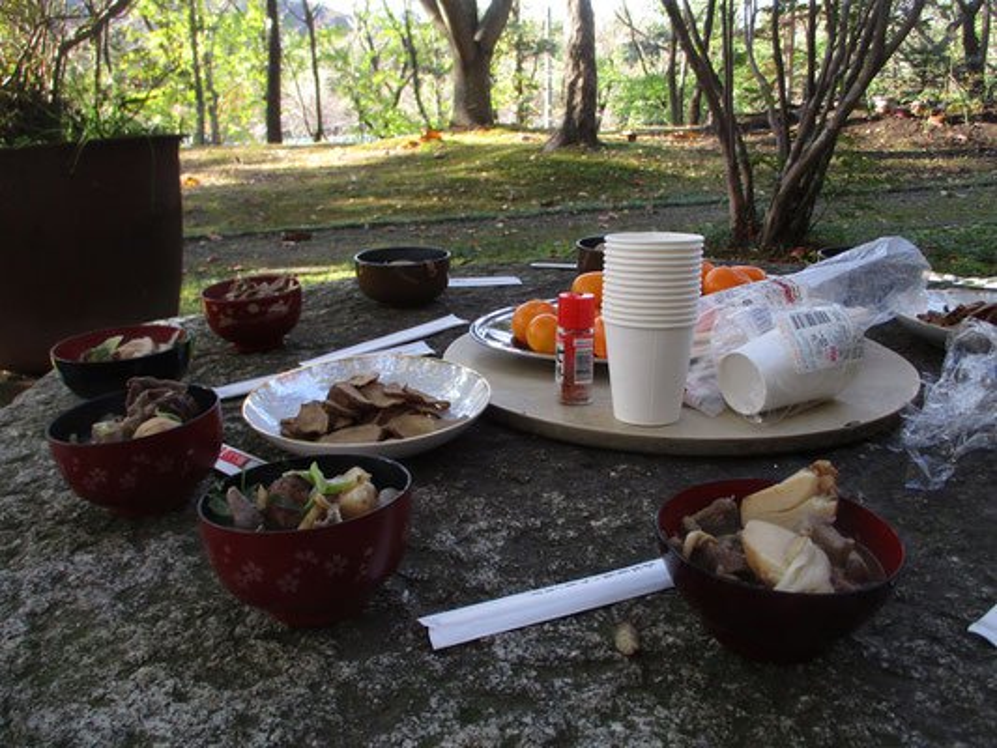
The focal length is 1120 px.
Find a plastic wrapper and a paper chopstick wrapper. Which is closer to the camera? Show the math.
Plastic wrapper: pixel (812, 287), depth ~ 102.1 cm
Paper chopstick wrapper: pixel (545, 604), depth ~ 62.7 cm
Comparison: 62.7 < 102.1
Answer: paper chopstick wrapper
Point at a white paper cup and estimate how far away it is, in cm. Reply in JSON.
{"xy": [775, 376], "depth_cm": 78.2}
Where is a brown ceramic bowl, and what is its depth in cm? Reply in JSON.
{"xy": [767, 606], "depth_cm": 53.9}
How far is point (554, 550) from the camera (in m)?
0.687
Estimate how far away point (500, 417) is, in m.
0.873
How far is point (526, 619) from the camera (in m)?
0.618
